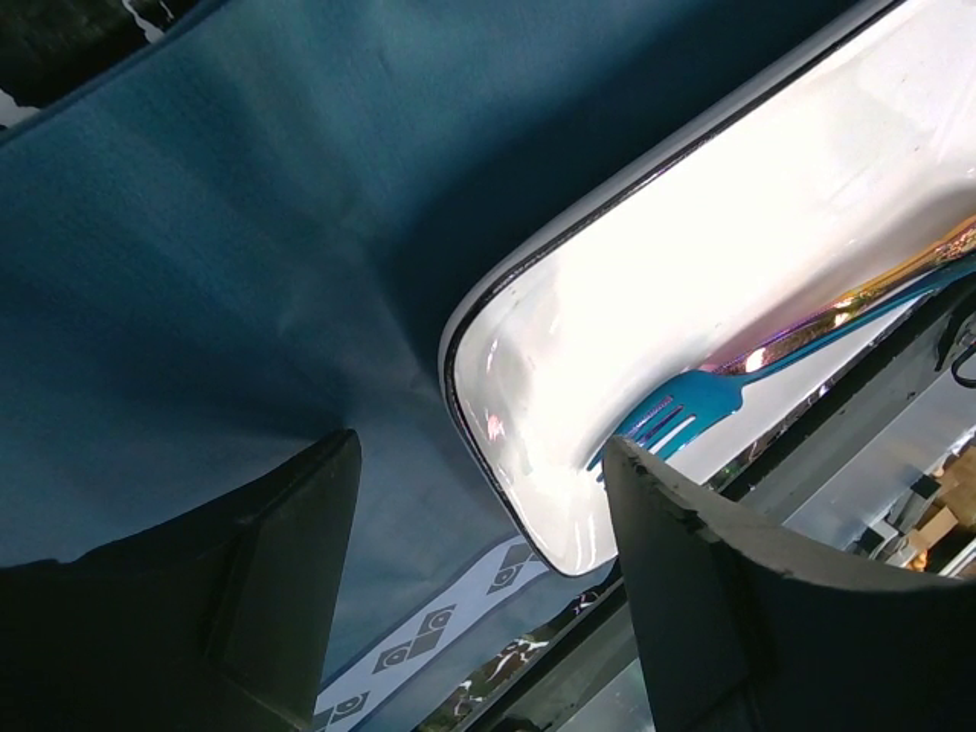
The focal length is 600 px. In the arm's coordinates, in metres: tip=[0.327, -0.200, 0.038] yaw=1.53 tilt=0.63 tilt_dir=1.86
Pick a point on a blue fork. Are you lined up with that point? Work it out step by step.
Blue fork: pixel (693, 400)
Going straight down, the gripper lands at: (468, 433)
Error right in the picture ≈ 0.089 m
Error up in the picture ≈ -0.028 m (measured in the arm's xy plane; from this camera angle, the point appears above the landing spot)
Picture right, in the arm's axes = (cos(yaw), sin(yaw)) = (cos(1.53), sin(1.53)) = (0.041, 0.999)
Picture up, in the arm's axes = (-sin(yaw), cos(yaw)) = (-0.999, 0.041)
Move = error right × picture right + error up × picture up = 0.089 × (0.041, 0.999) + (-0.028) × (-0.999, 0.041) = (0.032, 0.088) m
Goal = tip + move = (0.327, -0.200) + (0.032, 0.088) = (0.359, -0.112) m
Distance to move = √(0.032² + 0.088²) = 0.094 m
Lined up (within 0.02 m)? 0.094 ≥ 0.02, so no
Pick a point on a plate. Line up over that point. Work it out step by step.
Plate: pixel (834, 166)
Going straight down, the gripper lands at: (468, 433)
Error right in the picture ≈ 0.146 m
Error up in the picture ≈ 0.041 m
Picture right, in the arm's axes = (cos(yaw), sin(yaw)) = (cos(1.53), sin(1.53)) = (0.041, 0.999)
Picture up, in the arm's axes = (-sin(yaw), cos(yaw)) = (-0.999, 0.041)
Move = error right × picture right + error up × picture up = 0.146 × (0.041, 0.999) + 0.041 × (-0.999, 0.041) = (-0.035, 0.148) m
Goal = tip + move = (0.327, -0.200) + (-0.035, 0.148) = (0.292, -0.052) m
Distance to move = √((-0.035)² + 0.148²) = 0.152 m
Lined up before the move (within 0.02 m)? 0.152 ≥ 0.02, so no
